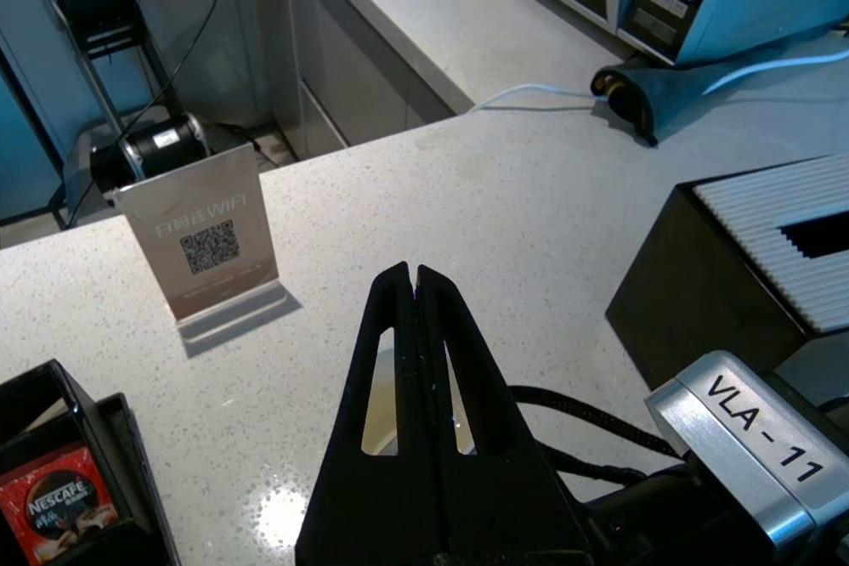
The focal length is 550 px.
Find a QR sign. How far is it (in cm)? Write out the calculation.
Position in the image: (203, 242)
Edge pixels: (186, 257), (237, 237)
Size in the image = √((237 − 186)² + (257 − 237)²) = 55 px
Physical size ≈ 4.4 cm
Distance from the camera = focal length × physical size ÷ size in the image = 550 × 4.4 ÷ 55 = 44.0 cm
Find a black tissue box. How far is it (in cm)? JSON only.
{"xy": [798, 247], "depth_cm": 35.1}
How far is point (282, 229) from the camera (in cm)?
58.1
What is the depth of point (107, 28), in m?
1.227
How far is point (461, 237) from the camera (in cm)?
56.9
